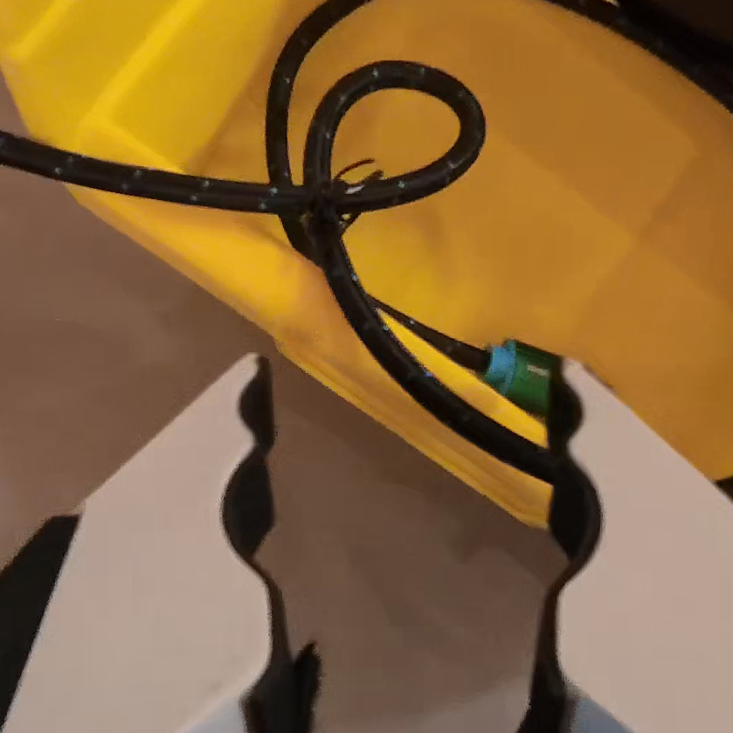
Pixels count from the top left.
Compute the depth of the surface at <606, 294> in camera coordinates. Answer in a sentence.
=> The surface at <606, 294> lies at roughly 8.4 inches from the camera.
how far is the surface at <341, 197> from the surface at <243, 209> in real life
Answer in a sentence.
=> The distance separating the surface at <243, 209> and the surface at <341, 197> is roughly 0.8 inches.
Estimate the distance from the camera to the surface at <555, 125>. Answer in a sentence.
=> The range from the camera to the surface at <555, 125> is 8.7 inches.
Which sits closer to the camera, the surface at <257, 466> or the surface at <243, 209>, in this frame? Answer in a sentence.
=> Of the surface at <257, 466> and the surface at <243, 209>, the camera is closer to the surface at <257, 466>.
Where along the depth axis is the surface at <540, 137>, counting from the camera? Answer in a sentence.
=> Looking through the camera, the surface at <540, 137> is about 8.7 inches away.
